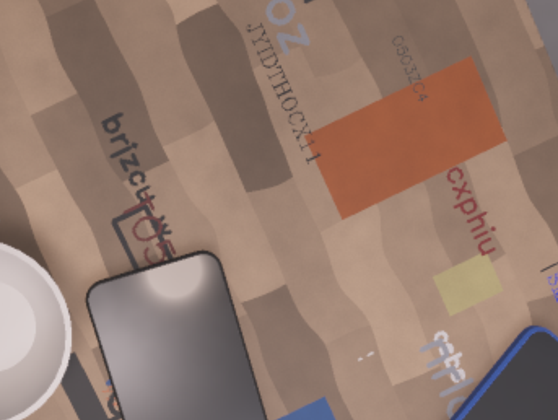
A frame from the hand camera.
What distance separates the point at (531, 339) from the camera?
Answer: Roughly 14.5 in.
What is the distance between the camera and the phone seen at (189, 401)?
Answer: I'd say 13.2 in.
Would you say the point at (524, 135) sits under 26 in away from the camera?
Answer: yep
